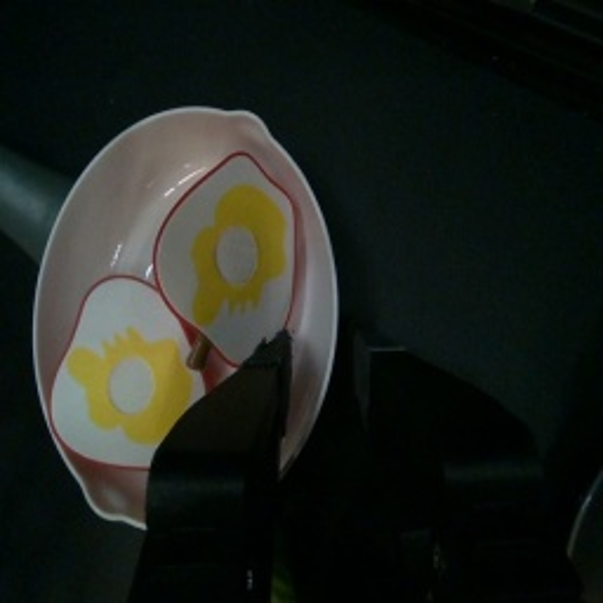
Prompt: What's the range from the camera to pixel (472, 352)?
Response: 14.0 centimeters

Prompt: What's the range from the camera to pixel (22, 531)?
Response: 16.0 centimeters

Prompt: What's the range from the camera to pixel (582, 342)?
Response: 13.5 centimeters

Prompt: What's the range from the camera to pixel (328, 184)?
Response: 15.6 centimeters

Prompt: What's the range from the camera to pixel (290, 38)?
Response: 16.6 centimeters

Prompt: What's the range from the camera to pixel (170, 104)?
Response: 17.1 centimeters

